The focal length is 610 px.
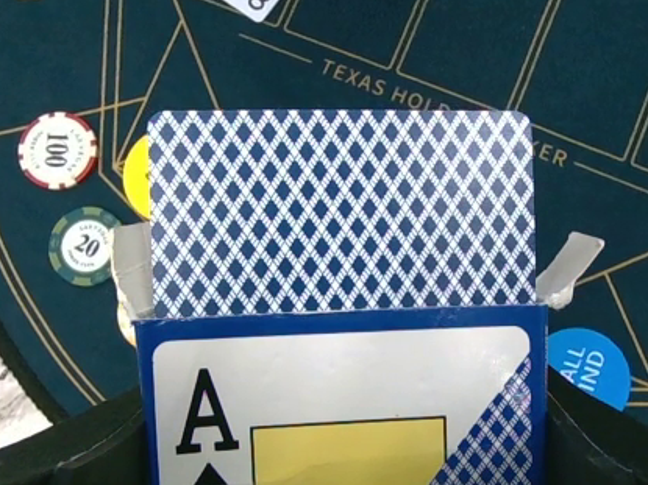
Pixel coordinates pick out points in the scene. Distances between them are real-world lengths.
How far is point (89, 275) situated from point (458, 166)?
0.261 metres

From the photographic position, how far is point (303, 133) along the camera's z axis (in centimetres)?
10.0

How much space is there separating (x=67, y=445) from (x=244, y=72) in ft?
0.871

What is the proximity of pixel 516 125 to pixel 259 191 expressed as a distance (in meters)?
0.043

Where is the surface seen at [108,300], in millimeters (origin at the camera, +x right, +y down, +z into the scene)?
(-107, 29, 318)

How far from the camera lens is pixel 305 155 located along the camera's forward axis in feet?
0.328

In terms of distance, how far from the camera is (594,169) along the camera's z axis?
29.3 centimetres

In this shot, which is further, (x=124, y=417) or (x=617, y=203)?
(x=617, y=203)

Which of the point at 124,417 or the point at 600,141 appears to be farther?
the point at 600,141

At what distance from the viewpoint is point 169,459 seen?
0.096 metres

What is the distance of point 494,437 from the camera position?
9.4 cm

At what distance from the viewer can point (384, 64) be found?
0.316 m

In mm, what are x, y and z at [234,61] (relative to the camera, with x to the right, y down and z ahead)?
(-45, -93, 327)

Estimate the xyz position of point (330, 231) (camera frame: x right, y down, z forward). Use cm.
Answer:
(0.1, -0.2, 9.9)

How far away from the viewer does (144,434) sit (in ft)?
0.315

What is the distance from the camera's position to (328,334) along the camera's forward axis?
96 millimetres

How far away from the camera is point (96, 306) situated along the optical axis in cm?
31.8

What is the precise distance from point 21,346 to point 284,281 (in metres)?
0.269

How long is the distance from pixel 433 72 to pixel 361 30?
4.3 cm

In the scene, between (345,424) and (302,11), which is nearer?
(345,424)

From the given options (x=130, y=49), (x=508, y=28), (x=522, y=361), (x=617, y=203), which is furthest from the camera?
(x=130, y=49)

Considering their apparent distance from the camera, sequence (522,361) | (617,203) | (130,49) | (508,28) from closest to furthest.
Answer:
(522,361)
(617,203)
(508,28)
(130,49)
